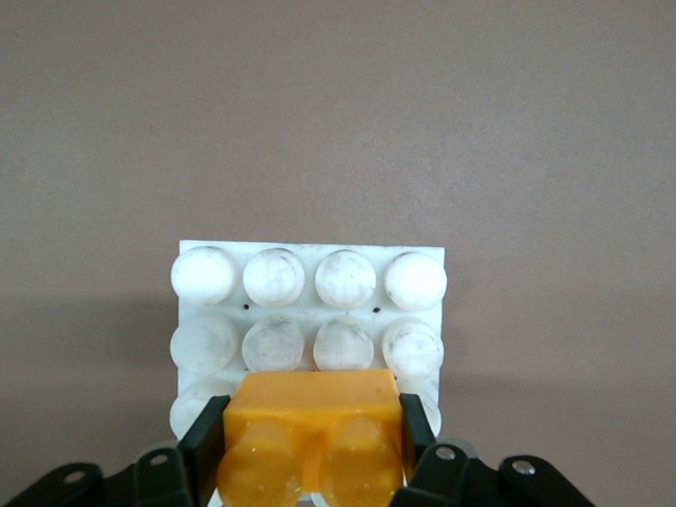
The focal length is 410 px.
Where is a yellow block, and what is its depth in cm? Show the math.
Location: (308, 432)
Endpoints: (225, 438), (399, 438)
Apparent span = 399 − 225 = 174 px
Real span ≈ 5.5 cm
Depth = focal length × real span ÷ apparent span = 410 × 5.5 ÷ 174 = 13.0 cm
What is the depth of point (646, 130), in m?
0.204
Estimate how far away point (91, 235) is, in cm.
20.0
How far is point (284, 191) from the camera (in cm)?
20.1
